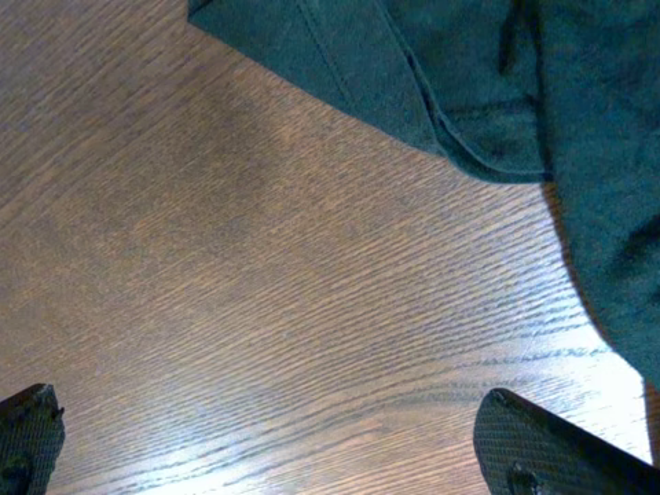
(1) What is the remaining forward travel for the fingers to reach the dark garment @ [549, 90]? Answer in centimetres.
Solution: About 8.5 cm
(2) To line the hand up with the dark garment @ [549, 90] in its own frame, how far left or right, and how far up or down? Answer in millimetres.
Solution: 94 mm right and 57 mm up
